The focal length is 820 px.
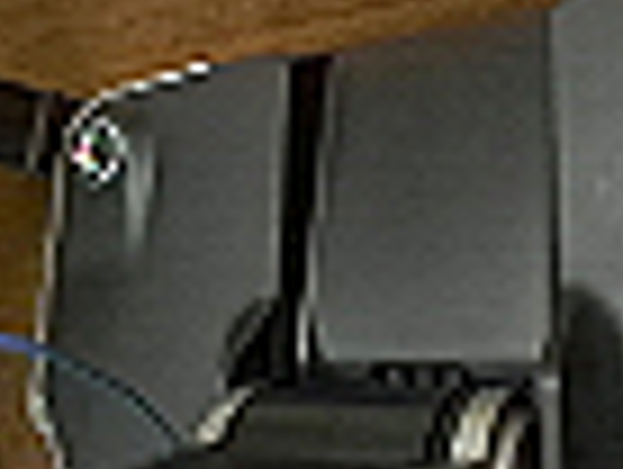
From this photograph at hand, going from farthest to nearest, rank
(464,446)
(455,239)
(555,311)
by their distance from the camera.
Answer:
(455,239) → (555,311) → (464,446)

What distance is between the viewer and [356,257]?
560 mm

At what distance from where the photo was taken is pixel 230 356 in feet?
1.82

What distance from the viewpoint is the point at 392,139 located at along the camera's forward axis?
0.57m

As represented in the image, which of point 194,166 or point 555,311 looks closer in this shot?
point 555,311

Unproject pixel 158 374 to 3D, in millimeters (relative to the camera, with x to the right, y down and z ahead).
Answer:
(-108, 100, 598)

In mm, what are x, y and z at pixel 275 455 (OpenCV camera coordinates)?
(-17, 110, 409)

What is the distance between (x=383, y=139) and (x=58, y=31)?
0.51m

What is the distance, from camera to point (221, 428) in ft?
1.46

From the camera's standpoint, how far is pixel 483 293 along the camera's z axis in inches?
19.61

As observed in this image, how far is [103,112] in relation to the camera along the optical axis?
674 mm

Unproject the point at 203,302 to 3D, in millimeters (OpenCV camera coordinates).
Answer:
(-75, 48, 585)

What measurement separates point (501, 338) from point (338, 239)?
0.14m

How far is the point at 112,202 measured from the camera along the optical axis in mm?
656

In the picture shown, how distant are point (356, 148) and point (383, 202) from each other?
5.1 cm

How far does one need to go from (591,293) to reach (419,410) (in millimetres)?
118

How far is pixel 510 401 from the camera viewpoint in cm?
38.5

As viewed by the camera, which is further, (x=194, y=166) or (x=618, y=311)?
(x=194, y=166)

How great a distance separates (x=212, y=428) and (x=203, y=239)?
0.18m

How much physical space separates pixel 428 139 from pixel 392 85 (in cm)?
5.8

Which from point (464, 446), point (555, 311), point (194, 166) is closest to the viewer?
point (464, 446)

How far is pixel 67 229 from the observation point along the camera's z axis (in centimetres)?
67.7
